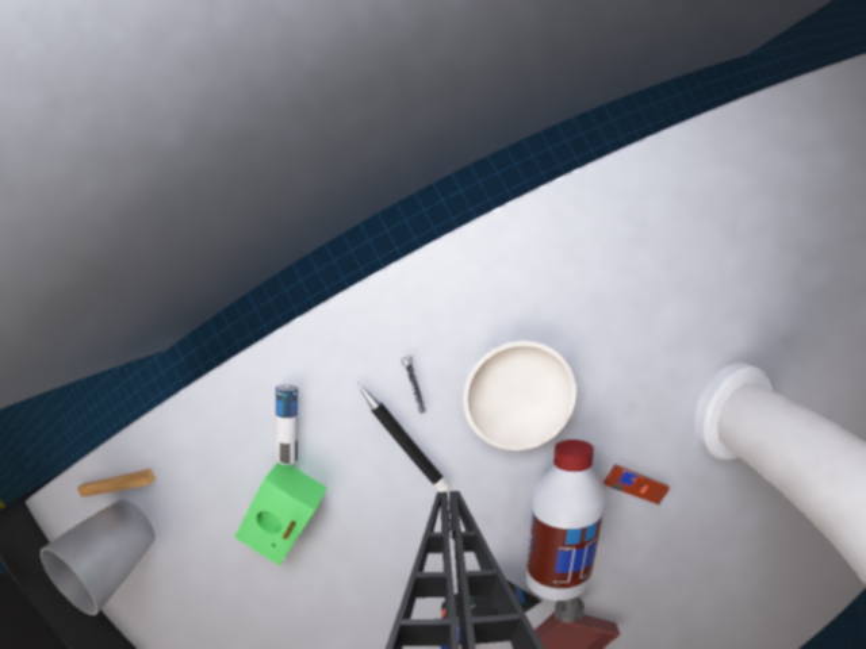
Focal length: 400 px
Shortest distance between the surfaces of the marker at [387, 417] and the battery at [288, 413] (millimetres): 48 mm
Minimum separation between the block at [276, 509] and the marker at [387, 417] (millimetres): 81 mm
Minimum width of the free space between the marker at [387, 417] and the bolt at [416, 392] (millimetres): 18 mm
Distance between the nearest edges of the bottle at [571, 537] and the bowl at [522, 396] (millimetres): 7 mm
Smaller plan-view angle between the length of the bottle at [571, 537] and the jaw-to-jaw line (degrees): 87 degrees
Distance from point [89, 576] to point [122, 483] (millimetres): 117 mm
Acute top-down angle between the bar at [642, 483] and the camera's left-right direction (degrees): 25 degrees
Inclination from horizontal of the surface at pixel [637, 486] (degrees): 0 degrees
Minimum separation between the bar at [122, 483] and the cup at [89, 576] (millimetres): 14 mm
